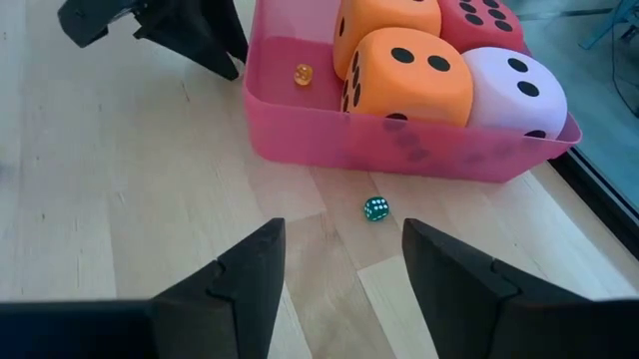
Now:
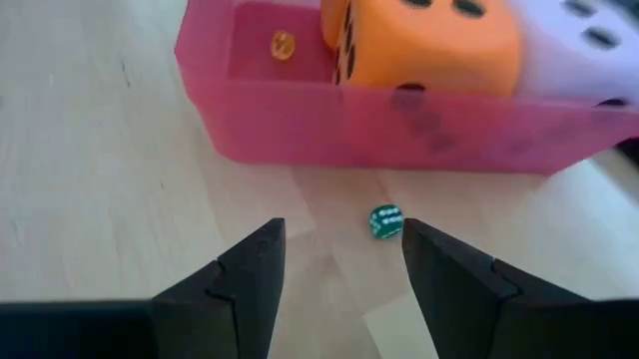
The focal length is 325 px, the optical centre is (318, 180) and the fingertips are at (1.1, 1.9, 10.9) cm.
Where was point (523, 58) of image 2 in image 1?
[474, 99]
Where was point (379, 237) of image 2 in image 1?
[371, 219]
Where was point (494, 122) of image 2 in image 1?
[454, 142]
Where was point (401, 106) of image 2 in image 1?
[390, 129]
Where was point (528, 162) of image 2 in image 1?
[482, 172]
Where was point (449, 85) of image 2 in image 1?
[424, 116]
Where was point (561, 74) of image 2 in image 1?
[500, 112]
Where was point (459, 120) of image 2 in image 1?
[430, 139]
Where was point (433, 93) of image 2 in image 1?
[412, 121]
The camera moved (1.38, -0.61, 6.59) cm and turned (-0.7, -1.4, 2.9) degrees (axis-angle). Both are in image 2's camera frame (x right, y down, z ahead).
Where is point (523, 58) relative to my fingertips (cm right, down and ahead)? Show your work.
Match in image 1: (474, 99)
Lens distortion: small
Corrected for the turn = (474, 99) rotated by (0.7, 1.4, -2.9) degrees = (480, 86)
Parallax in x = 480 - 523 = -43 px
Pixels from centre = 480 - 318 = 162 px
Depth = (focal length * move right - pixels from centre * move ahead) / parallax = (325 * 1.38 - 162 * 6.59) / (-43) = (448.5 - 1067.58) / (-43) = -619.08 / (-43) = 14.4 cm
Right of the camera ≈ 9.2 cm
Down from the camera ≈ -5.5 cm
Offset = (right, down, depth) - fingertips = (9.2, -5.5, 14.4) - (1.1, 1.9, 10.9) = (8.1, -7.4, 3.5) cm
Between the fingers? no
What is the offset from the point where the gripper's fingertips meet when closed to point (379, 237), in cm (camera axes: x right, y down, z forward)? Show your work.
Match in image 1: (371, 219)
Lens distortion: small
Corrected for the turn = (371, 219) rotated by (0.7, 1.4, -2.9) degrees = (381, 212)
Parallax in y = 212 - 237 = -25 px
Pixels from centre = 212 - 180 = 32 px
Depth = (focal length * move down - pixels from centre * move ahead) / parallax = (325 * (-0.61) - 32 * 6.59) / (-25) = (-198.25 - 210.88) / (-25) = -409.13 / (-25) = 16.4 cm
Right of the camera = (x - centre x) * depth / focal length = (379 - 318) * 16.4 / 325 = 3.1 cm
Down from the camera = (y - centre y) * depth / focal length = (237 - 180) * 16.4 / 325 = 2.9 cm
Offset = (right, down, depth) - fingertips = (3.1, 2.9, 16.4) - (1.1, 1.9, 10.9) = (2.0, 1.0, 5.5) cm
Between the fingers? no
